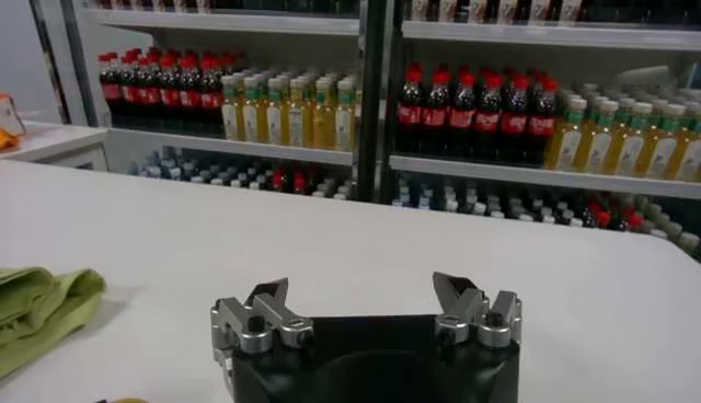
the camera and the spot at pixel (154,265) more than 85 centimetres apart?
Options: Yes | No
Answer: No
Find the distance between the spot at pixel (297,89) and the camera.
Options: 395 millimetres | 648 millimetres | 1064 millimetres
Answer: 1064 millimetres
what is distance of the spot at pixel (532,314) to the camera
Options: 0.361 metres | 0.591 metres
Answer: 0.361 metres
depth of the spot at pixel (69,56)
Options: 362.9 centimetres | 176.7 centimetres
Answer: 176.7 centimetres
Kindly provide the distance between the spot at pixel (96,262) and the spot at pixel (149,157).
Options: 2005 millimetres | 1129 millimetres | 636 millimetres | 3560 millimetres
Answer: 1129 millimetres
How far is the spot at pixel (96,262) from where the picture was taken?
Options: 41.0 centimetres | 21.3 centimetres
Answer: 41.0 centimetres
